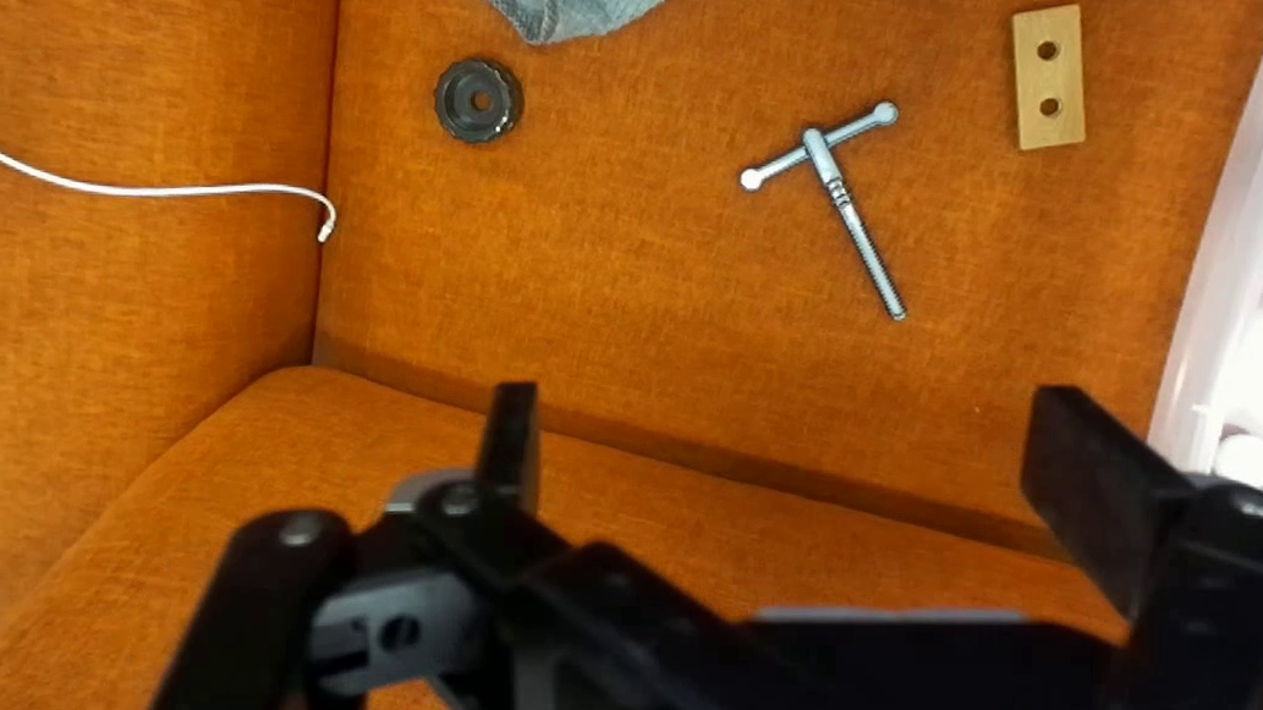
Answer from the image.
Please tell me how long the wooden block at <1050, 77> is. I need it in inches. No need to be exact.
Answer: Around 3in.
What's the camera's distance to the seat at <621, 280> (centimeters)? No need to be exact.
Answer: Around 69cm.
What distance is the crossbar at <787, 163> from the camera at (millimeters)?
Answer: Around 642mm.
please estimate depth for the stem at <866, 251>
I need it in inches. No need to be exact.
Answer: Around 25in.
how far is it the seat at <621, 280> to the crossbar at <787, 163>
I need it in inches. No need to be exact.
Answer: Around 6in.
